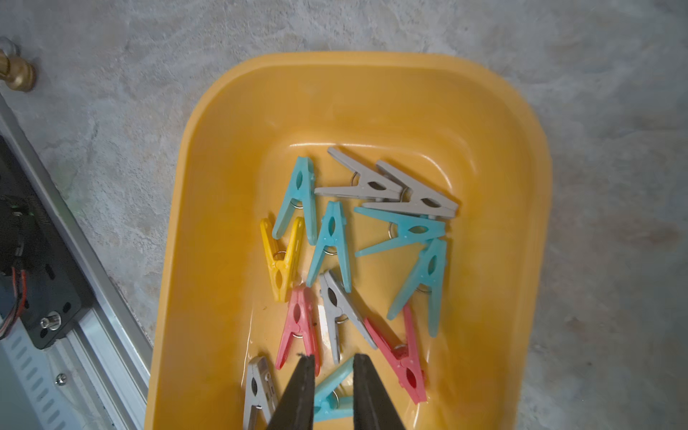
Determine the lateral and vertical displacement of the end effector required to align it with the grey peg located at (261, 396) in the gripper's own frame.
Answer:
Left 5.1 centimeters, then down 8.4 centimeters.
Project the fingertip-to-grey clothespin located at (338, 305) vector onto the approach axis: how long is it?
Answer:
5.6 centimeters.
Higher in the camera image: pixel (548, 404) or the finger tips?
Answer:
The finger tips.
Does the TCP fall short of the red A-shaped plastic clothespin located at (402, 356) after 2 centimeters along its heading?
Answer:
Yes.
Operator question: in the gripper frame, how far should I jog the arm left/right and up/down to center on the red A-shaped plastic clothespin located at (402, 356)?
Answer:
Right 4.2 centimeters, then down 4.7 centimeters.
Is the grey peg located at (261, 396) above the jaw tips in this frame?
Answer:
No.
